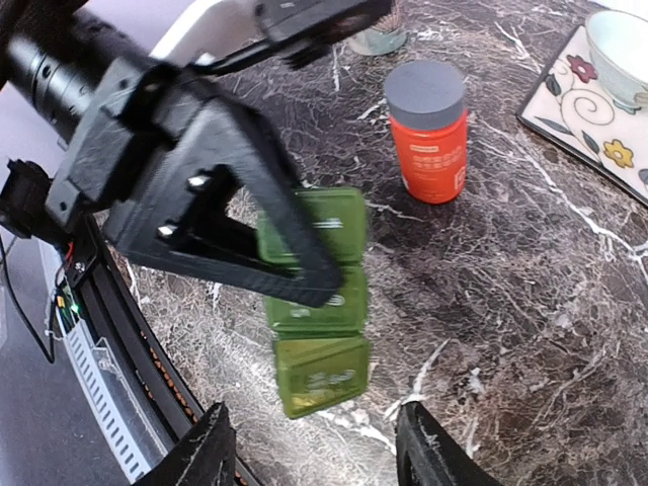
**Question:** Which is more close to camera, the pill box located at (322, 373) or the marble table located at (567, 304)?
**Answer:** pill box

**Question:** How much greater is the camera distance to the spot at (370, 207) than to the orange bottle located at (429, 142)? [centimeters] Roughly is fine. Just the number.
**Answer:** 9

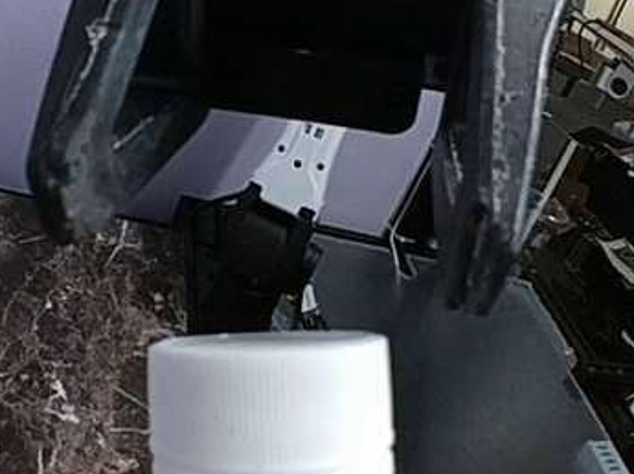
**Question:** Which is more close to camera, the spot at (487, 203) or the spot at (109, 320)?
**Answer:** spot at (487, 203)

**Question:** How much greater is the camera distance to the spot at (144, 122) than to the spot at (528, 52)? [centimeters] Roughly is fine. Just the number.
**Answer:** 3

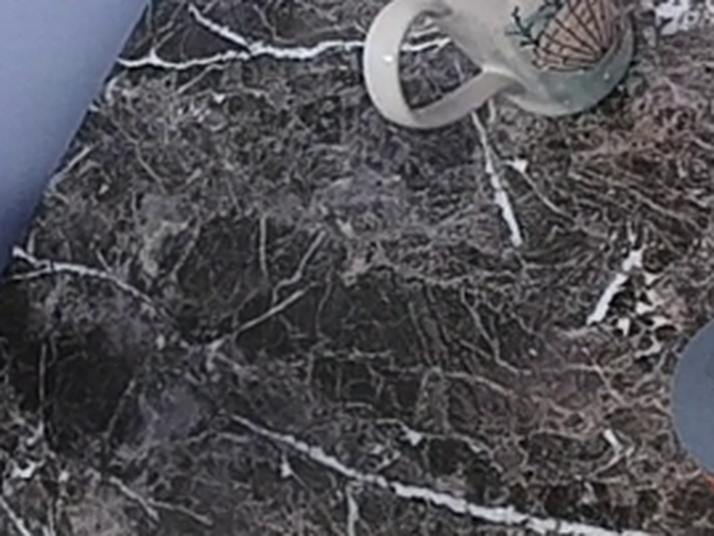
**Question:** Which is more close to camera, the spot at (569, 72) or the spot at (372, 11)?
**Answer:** spot at (569, 72)

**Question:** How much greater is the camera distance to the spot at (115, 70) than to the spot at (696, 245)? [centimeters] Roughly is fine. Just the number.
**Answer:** 27

